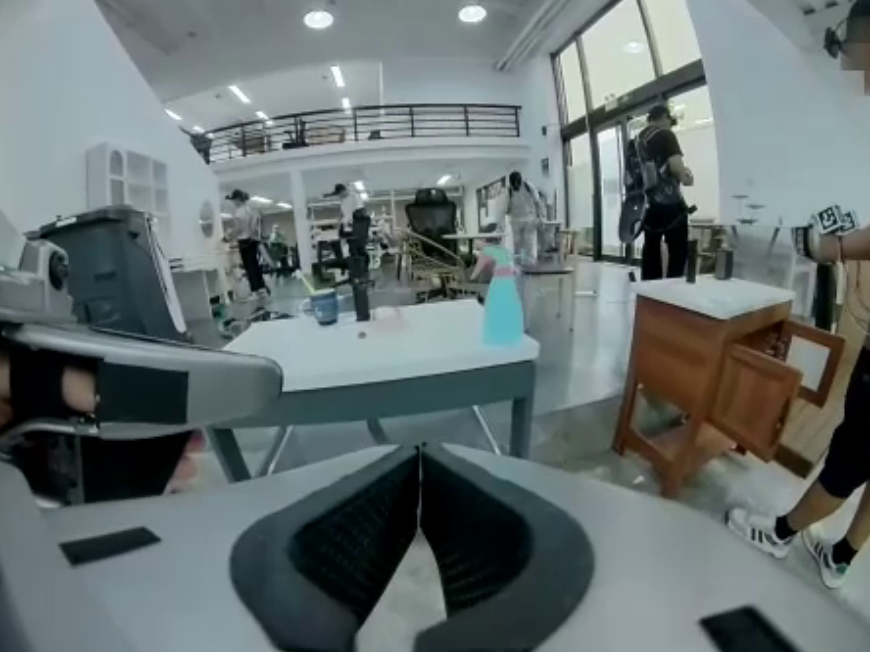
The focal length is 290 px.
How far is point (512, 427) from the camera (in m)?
0.63
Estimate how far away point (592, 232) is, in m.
4.88
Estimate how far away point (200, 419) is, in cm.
9.1
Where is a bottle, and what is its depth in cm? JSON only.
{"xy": [502, 308], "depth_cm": 55.3}
